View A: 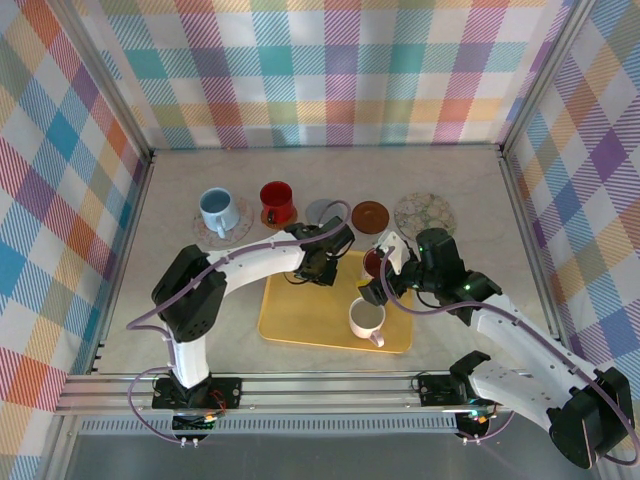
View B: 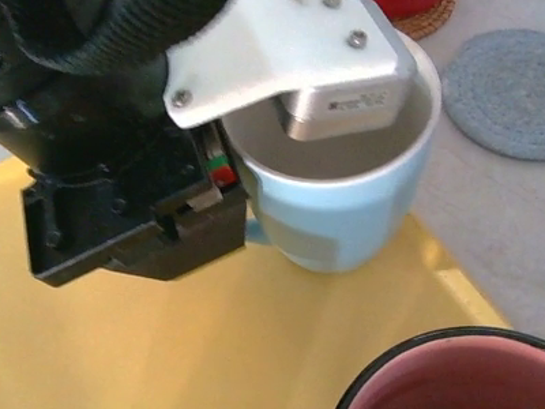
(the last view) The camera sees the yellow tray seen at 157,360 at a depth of 0.267 m.
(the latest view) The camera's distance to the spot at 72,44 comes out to 0.101 m.
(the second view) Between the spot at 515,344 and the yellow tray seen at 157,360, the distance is 0.179 m.
